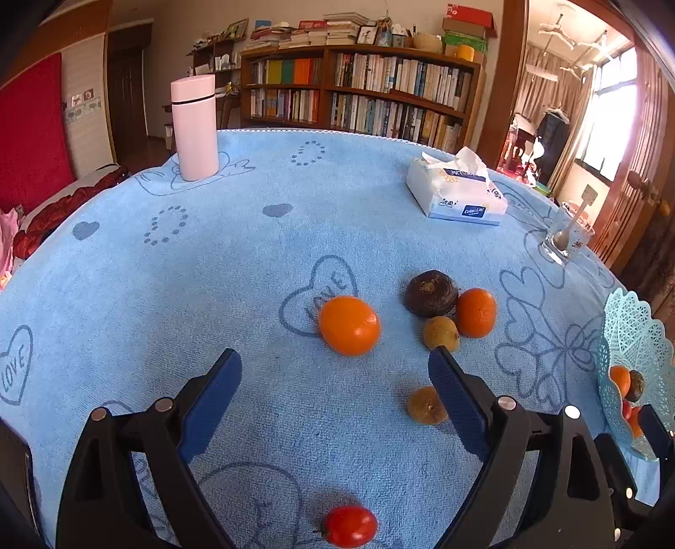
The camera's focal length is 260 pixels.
The answer for where the dark brown round fruit at (432,290) is vertically in the image relative to the pink cylinder at (193,94) is down.
Judged by distance to the camera, the orange at (350,328) versus the pink cylinder at (193,94) is closer.
The pink cylinder at (193,94) sits, compared with the orange at (350,328), to the left in the photo.
Since the orange at (350,328) won't move, the blue towel-like cloth at (167,271) must go to the right in the image to meet it.
